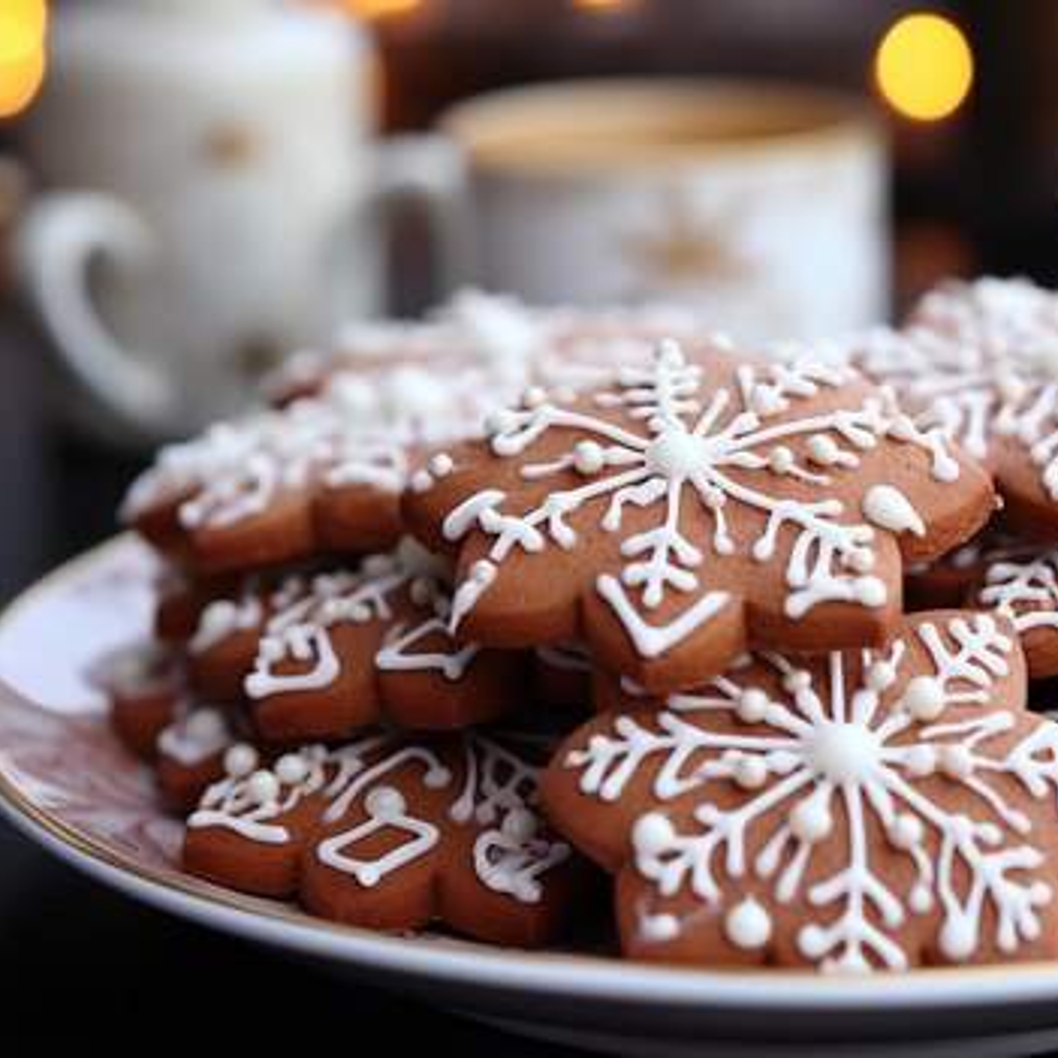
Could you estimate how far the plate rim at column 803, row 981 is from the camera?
approx. 15.5 inches

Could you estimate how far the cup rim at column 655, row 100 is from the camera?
approx. 30.2 inches

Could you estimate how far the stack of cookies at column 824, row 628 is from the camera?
approx. 16.7 inches

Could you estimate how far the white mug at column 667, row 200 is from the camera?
approx. 26.9 inches

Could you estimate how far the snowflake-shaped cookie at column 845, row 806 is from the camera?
approx. 16.5 inches

